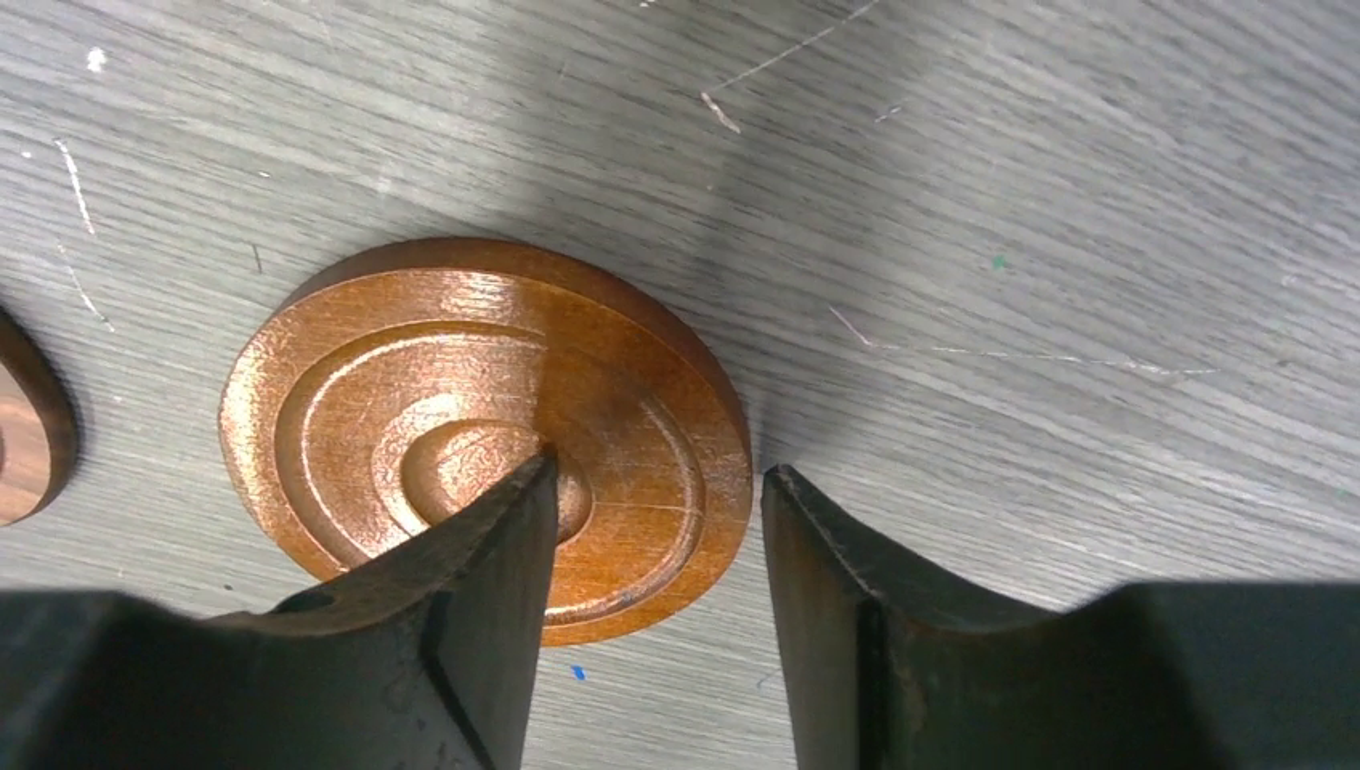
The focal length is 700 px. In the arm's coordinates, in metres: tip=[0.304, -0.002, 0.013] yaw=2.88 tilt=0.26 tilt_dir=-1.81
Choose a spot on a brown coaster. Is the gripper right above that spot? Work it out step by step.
Brown coaster: pixel (461, 352)
Where the gripper would land: (657, 477)
Gap right in the picture ≈ -0.035 m
Gap up in the picture ≈ 0.034 m
Picture right, in the arm's axes = (cos(yaw), sin(yaw)) = (cos(2.88), sin(2.88)) = (-0.966, 0.259)
Picture up, in the arm's axes = (-sin(yaw), cos(yaw)) = (-0.259, -0.966)
Move = gap right × picture right + gap up × picture up = -0.035 × (-0.966, 0.259) + 0.034 × (-0.259, -0.966) = (0.025, -0.042) m
New position = tip + move = (0.304, -0.002) + (0.025, -0.042) = (0.329, -0.044) m
Distance to move = √(0.025² + (-0.042)²) = 0.049 m
Lined up (within 0.02 m)? 0.049 ≥ 0.02, so no
